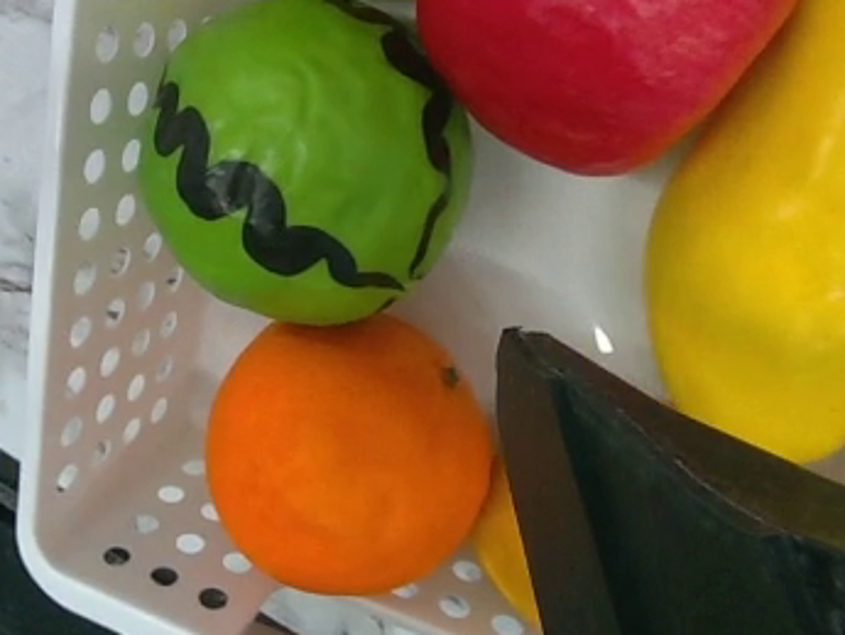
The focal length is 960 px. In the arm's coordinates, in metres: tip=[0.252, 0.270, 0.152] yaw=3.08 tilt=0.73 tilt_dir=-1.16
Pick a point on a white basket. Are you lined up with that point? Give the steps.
White basket: pixel (123, 543)
Going straight down, the gripper lands at: (372, 254)
Error right in the picture: about -0.075 m
Error up in the picture: about -0.093 m
Picture right, in the arm's axes = (cos(yaw), sin(yaw)) = (cos(3.08), sin(3.08)) = (-0.998, 0.062)
Picture up, in the arm's axes = (-sin(yaw), cos(yaw)) = (-0.062, -0.998)
Move = error right * picture right + error up * picture up = -0.075 * (-0.998, 0.062) + (-0.093) * (-0.062, -0.998) = (0.081, 0.088) m
Target = tip + move = (0.252, 0.270) + (0.081, 0.088) = (0.333, 0.358) m
Length of the move = sqrt(0.081^2 + 0.088^2) = 0.120 m
Lined up (within 0.02 m)? 0.120 >= 0.02, so no
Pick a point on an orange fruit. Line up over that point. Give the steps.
Orange fruit: pixel (349, 457)
Going straight down, the gripper lands at: (372, 254)
Error right in the picture: about -0.006 m
Error up in the picture: about -0.049 m
Picture right, in the arm's axes = (cos(yaw), sin(yaw)) = (cos(3.08), sin(3.08)) = (-0.998, 0.062)
Picture up, in the arm's axes = (-sin(yaw), cos(yaw)) = (-0.062, -0.998)
Move = error right * picture right + error up * picture up = -0.006 * (-0.998, 0.062) + (-0.049) * (-0.062, -0.998) = (0.009, 0.049) m
Target = tip + move = (0.252, 0.270) + (0.009, 0.049) = (0.261, 0.319) m
Length of the move = sqrt(0.009^2 + 0.049^2) = 0.050 m
Lined up already (within 0.02 m)? 0.050 >= 0.02, so no
